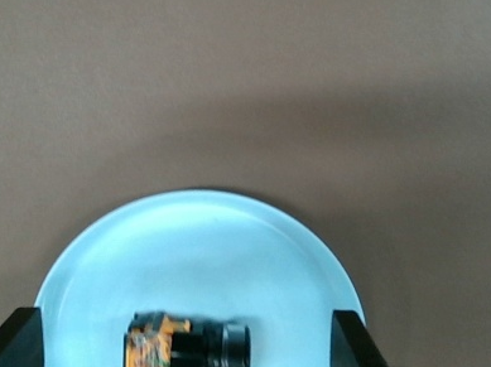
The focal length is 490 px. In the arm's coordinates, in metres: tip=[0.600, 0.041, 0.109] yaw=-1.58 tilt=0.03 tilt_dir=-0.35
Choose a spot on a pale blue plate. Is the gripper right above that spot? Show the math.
Pale blue plate: pixel (215, 254)
Going straight down, the gripper lands at: (197, 250)
Offset right in the image ≈ 0.010 m
Offset up in the image ≈ -0.002 m
Image right, in the arm's axes = (cos(yaw), sin(yaw)) = (cos(-1.58), sin(-1.58)) = (-0.009, -1.000)
Image up, in the arm's axes = (-sin(yaw), cos(yaw)) = (1.000, -0.009)
Move = offset right × image right + offset up × image up = 0.010 × (-0.009, -1.000) + (-0.002) × (1.000, -0.009) = (-0.002, -0.010) m
Target = tip + move = (0.600, 0.041) + (-0.002, -0.010) = (0.598, 0.031) m
Length of the move = √((-0.002)² + (-0.010)²) = 0.010 m
Lined up (within 0.02 m)? 0.010 < 0.02, so yes
